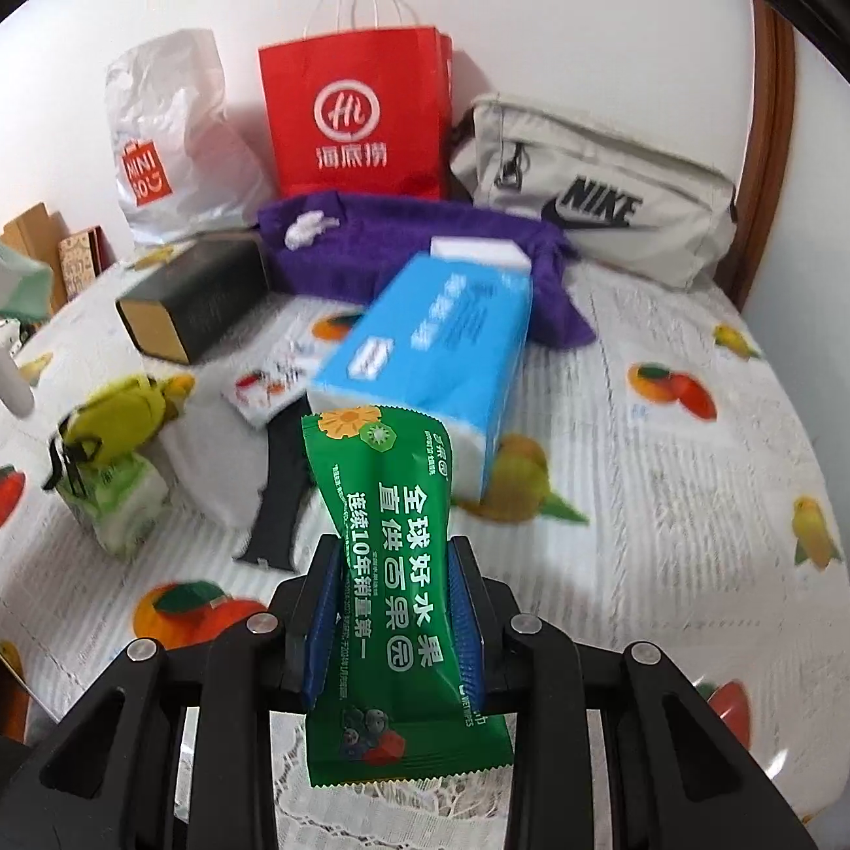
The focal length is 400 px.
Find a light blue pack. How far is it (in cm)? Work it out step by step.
Location: (438, 343)
Edge pixels: (340, 344), (508, 390)
Size in pixels = sqrt((508 - 340)^2 + (390 - 344)^2) = 174 px
True size: about 8.7 cm
Distance = focal length * true size / size in pixels = 400 * 8.7 / 174 = 20.0 cm
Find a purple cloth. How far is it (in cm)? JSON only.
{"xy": [351, 261], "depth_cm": 30.7}
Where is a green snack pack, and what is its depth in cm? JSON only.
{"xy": [391, 713], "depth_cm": 8.6}
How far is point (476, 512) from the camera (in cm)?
19.9
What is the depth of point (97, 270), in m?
0.69
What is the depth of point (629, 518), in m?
0.19
